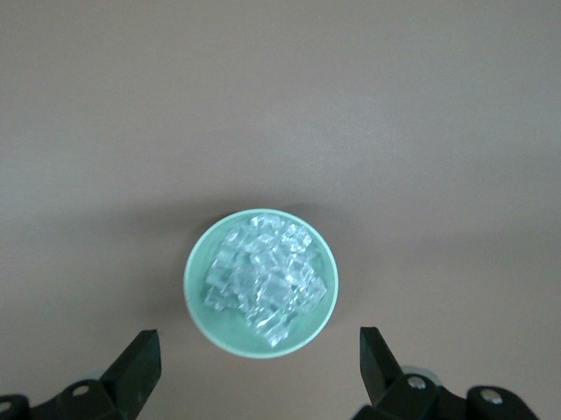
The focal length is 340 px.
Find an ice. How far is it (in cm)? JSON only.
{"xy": [261, 276], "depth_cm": 31.5}
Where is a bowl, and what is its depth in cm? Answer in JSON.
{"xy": [224, 327], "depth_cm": 31.8}
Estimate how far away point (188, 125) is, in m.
0.333
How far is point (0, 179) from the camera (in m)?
0.333
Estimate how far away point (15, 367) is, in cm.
35.3
